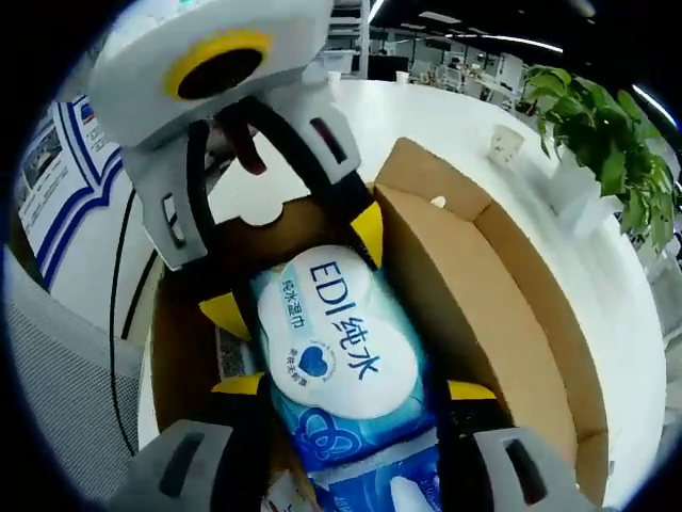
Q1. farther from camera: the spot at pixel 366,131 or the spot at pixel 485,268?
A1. the spot at pixel 366,131

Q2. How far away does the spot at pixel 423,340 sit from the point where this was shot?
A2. 12.4 cm

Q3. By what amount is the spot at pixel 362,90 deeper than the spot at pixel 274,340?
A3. 58.4 cm

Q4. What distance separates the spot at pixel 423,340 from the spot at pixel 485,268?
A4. 7.9 cm

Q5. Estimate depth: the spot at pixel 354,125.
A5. 42.4 cm

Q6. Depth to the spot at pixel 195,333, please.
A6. 12.5 cm

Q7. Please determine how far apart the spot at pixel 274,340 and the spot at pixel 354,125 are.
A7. 48.4 cm

